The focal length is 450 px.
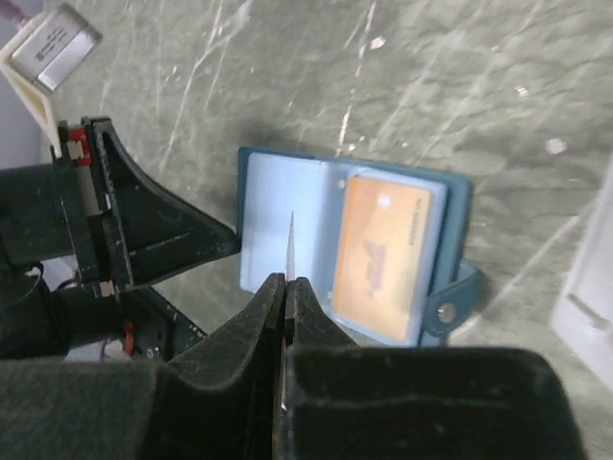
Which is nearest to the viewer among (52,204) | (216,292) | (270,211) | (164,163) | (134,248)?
(52,204)

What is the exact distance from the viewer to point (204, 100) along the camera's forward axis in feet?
1.192

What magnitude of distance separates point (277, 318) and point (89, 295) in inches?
15.83

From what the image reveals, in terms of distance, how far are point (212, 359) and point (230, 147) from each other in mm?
285

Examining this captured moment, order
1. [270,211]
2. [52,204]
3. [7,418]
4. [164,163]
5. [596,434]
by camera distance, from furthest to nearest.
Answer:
[164,163], [270,211], [52,204], [596,434], [7,418]

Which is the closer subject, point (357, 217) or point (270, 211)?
point (357, 217)

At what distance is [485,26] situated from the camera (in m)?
0.213

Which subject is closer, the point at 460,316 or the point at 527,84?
the point at 527,84

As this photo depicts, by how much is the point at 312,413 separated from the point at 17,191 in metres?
0.269

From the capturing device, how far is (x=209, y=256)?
1.013 ft

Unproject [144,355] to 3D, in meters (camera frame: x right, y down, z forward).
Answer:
(-0.165, 0.128, 0.457)

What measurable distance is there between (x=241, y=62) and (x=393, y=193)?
0.164 metres

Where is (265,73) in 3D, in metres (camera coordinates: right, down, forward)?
(-0.028, -0.109, 0.314)

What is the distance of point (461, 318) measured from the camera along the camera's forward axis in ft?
0.740

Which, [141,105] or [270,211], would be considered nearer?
[270,211]

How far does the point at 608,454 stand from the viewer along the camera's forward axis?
0.198 meters

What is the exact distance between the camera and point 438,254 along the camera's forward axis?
0.234m

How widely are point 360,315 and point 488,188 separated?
102mm

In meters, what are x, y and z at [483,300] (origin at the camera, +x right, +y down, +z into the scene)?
(0.090, 0.036, 0.228)

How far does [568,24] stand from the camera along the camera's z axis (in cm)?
19.1

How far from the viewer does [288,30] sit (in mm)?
296

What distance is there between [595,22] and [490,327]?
14.5cm

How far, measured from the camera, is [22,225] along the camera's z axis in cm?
24.5
